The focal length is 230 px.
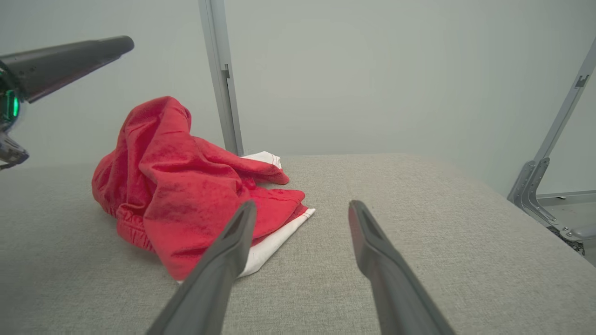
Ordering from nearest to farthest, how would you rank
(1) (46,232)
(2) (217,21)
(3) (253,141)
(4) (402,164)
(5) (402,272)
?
(5) (402,272), (1) (46,232), (4) (402,164), (2) (217,21), (3) (253,141)

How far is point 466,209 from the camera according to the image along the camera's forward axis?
29.0 cm

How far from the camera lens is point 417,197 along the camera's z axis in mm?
311

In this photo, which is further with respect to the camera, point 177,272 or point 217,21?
point 217,21

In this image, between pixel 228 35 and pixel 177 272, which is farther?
pixel 228 35

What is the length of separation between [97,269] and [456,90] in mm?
855

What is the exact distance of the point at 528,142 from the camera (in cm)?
73.4

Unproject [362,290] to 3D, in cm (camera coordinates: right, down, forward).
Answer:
(5.3, 8.6, 18.8)

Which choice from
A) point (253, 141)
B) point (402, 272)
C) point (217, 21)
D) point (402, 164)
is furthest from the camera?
point (253, 141)

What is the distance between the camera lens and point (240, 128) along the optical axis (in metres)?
0.703

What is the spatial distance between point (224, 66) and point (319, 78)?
0.260 meters

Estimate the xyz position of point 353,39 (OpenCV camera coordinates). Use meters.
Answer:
(0.142, -0.379, 0.585)

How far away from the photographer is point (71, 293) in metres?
0.181

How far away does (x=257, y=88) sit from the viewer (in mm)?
643

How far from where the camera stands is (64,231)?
24.0cm

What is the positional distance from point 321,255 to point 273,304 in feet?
0.205

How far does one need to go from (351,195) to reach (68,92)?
0.848 meters

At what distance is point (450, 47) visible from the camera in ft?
1.942

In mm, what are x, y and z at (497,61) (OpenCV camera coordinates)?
(549, -343, 605)

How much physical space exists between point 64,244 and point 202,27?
0.583 metres

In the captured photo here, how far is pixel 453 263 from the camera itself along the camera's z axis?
21.5 centimetres

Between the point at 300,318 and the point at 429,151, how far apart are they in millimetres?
756

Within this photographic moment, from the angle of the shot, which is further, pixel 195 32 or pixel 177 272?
pixel 195 32
